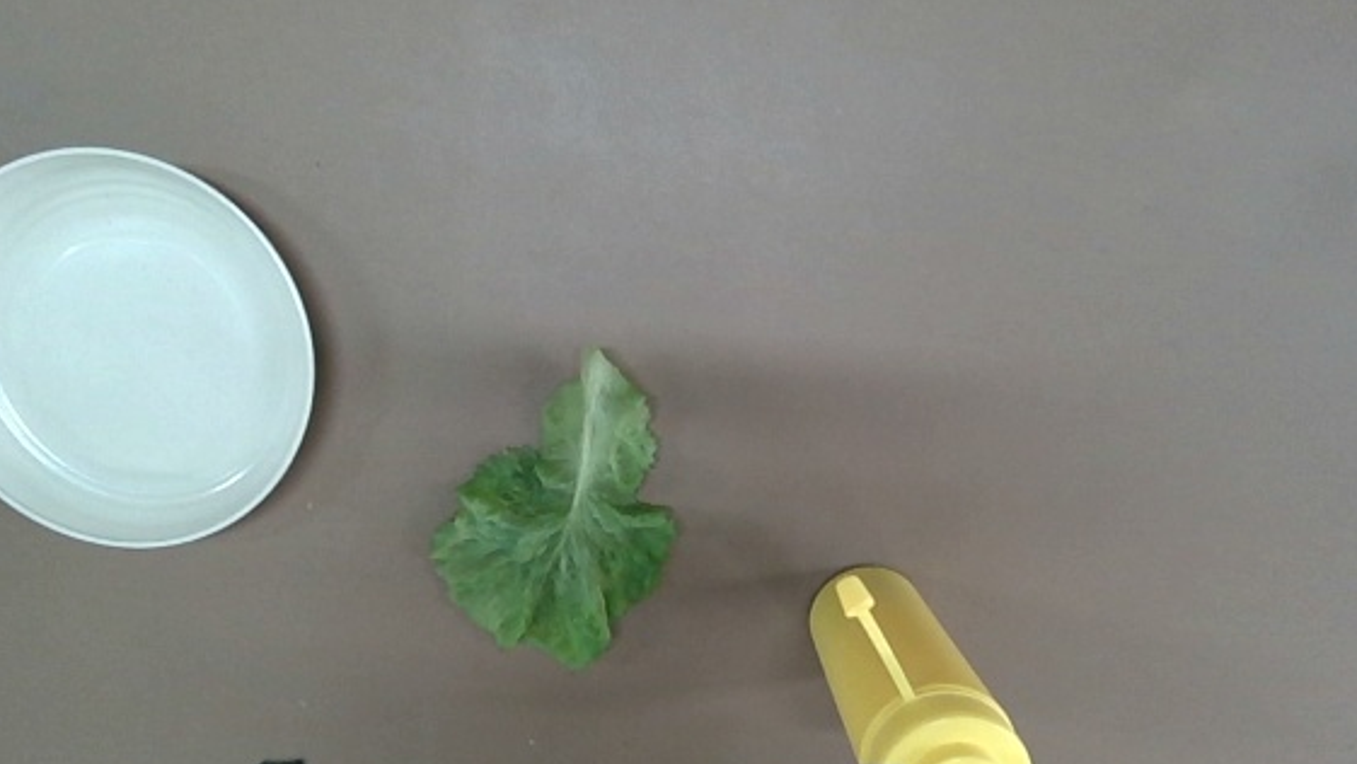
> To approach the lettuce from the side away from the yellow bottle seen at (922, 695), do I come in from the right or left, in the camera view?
Left.
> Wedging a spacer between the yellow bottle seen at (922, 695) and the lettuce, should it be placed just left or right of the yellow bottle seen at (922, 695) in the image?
Left.
